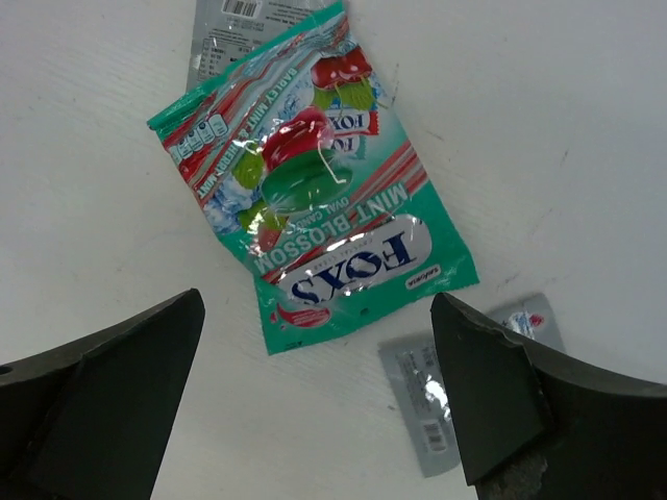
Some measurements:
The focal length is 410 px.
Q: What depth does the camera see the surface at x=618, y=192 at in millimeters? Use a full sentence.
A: Along the camera's viewing axis, the surface at x=618, y=192 is 234 mm out.
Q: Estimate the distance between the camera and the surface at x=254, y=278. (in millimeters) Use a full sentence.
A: The camera sees the surface at x=254, y=278 at a depth of 246 mm.
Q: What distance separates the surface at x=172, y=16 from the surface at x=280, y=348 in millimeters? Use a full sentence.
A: The direct distance between the surface at x=172, y=16 and the surface at x=280, y=348 works out to 215 mm.
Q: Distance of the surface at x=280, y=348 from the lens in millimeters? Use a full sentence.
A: Seen from the camera, the surface at x=280, y=348 lies at a depth of 254 mm.
